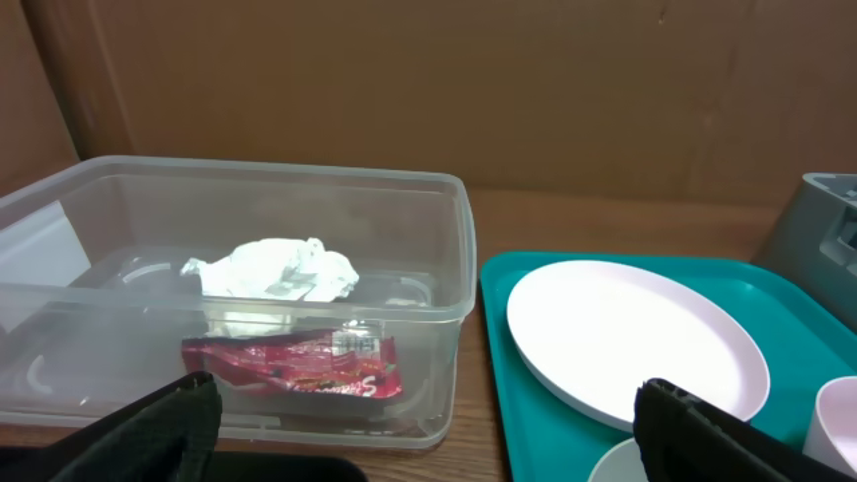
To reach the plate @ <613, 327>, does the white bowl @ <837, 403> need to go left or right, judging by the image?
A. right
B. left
B

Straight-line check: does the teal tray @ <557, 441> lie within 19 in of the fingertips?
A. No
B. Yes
B

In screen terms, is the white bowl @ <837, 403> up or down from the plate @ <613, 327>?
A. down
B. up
A

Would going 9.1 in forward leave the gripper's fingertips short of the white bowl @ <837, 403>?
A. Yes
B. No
B

